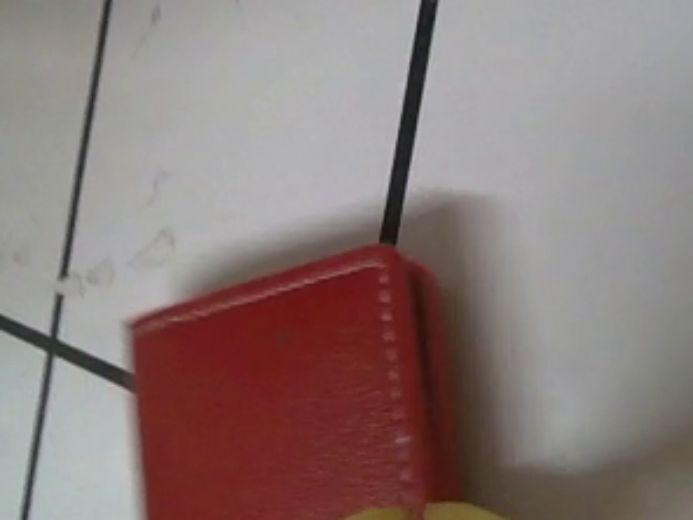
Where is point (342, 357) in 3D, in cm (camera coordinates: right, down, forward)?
(0.0, 1.5, 14.6)

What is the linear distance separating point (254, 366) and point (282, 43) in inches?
2.62

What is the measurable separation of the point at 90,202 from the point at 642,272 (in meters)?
0.141

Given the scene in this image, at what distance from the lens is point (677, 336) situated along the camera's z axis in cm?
12.8

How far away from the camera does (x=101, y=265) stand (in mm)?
221

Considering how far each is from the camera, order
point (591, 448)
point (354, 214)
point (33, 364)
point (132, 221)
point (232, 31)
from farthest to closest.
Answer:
point (33, 364), point (132, 221), point (232, 31), point (354, 214), point (591, 448)

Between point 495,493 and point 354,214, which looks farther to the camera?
point 354,214

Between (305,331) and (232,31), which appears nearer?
(305,331)

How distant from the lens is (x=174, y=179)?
20.5cm

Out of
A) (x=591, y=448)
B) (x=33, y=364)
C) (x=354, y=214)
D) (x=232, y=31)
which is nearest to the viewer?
(x=591, y=448)

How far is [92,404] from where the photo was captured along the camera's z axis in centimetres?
22.0

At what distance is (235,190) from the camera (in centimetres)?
19.1

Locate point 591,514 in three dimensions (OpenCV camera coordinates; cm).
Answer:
(3.6, 3.7, 13.5)

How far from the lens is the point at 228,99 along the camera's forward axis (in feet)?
0.637

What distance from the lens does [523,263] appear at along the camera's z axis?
145mm

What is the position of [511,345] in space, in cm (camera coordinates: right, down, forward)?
(2.6, 1.3, 14.5)

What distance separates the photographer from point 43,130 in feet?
0.795

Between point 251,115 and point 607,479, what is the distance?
100 mm

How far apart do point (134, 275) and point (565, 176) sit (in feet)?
0.360

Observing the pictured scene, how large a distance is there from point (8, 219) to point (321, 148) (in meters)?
0.115

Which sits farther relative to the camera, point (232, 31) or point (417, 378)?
point (232, 31)

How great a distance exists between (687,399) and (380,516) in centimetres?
5.9

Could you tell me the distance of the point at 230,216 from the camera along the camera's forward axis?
7.54 inches
